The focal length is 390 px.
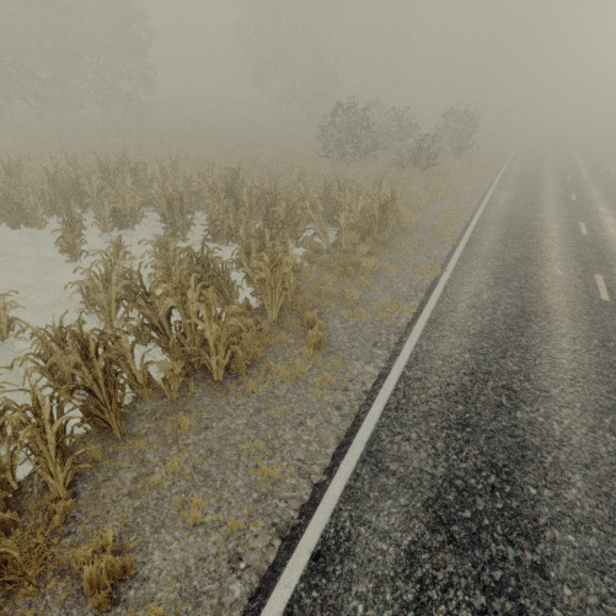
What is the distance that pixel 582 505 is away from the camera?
508 cm

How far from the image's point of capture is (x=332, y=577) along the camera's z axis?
4179 millimetres

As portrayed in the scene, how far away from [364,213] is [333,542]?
38.5ft

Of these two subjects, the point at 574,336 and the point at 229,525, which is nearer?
the point at 229,525

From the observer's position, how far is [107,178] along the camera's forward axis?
14.6 m

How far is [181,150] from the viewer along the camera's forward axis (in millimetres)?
23920

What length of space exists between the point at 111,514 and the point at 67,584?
0.74 m

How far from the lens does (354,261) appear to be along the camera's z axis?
36.9 feet

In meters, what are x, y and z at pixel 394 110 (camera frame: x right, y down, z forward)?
(6.36, -14.88, 28.92)

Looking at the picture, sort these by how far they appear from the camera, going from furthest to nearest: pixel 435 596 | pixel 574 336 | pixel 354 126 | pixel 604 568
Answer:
pixel 354 126 > pixel 574 336 > pixel 604 568 > pixel 435 596

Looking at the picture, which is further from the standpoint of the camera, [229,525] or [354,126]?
[354,126]

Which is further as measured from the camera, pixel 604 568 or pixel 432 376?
pixel 432 376

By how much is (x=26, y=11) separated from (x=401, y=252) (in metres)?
29.9

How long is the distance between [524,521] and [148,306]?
20.3 feet

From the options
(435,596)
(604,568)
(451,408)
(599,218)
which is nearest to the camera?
(435,596)

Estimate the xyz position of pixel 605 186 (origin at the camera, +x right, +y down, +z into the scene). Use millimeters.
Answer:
(16902, -7045, 23015)

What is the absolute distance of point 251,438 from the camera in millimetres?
5776

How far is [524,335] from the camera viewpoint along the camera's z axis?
27.4 ft

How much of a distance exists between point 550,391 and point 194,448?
578 cm

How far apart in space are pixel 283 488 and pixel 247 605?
1326 millimetres

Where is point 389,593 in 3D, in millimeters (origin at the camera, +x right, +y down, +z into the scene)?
(779, 2778, 4088)

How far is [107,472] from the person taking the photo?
5079mm

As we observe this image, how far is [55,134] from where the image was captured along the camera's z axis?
2646 cm
